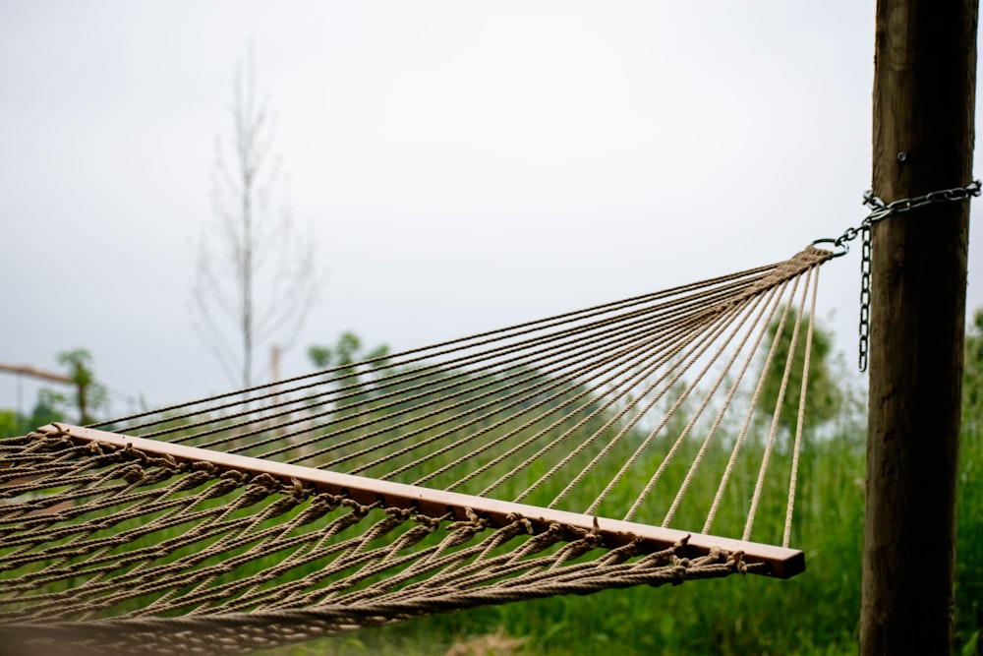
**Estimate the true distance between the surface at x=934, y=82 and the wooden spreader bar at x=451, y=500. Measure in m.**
0.91 m

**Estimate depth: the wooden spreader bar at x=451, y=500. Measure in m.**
2.23 m

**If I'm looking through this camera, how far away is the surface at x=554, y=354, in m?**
2.47 m

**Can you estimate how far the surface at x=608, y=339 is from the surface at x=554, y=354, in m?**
0.09 m

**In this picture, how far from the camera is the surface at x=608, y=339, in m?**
2.49 m

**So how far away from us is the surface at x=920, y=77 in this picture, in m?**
2.29 m

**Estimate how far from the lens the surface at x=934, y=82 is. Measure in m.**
2.28 m

